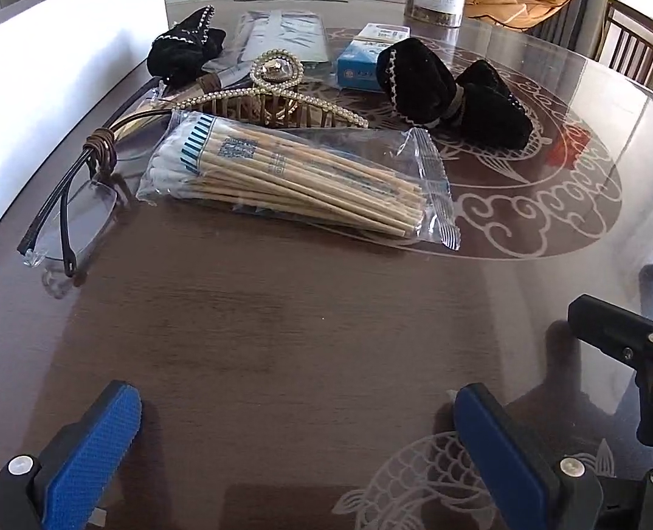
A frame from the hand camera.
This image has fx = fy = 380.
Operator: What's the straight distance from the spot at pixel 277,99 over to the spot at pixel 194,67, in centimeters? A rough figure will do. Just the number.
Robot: 8
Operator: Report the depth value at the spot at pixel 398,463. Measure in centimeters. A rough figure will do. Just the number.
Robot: 10
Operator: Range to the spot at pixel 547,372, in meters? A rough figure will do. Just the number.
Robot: 0.12
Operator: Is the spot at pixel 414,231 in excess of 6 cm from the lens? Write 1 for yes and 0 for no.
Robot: 1
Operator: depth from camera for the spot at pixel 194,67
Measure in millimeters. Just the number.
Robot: 218
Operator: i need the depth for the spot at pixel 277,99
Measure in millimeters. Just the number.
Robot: 188
